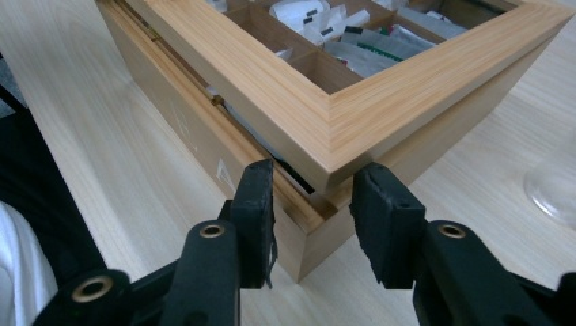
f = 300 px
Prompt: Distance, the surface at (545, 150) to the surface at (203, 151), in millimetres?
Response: 262 millimetres

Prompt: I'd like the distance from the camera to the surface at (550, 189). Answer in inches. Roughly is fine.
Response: 7 inches

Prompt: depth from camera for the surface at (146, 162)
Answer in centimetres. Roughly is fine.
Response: 21 centimetres

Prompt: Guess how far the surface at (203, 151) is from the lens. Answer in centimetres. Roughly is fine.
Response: 18 centimetres

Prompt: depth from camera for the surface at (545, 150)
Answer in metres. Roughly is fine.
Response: 0.23 metres

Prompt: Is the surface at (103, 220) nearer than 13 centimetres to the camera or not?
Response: no

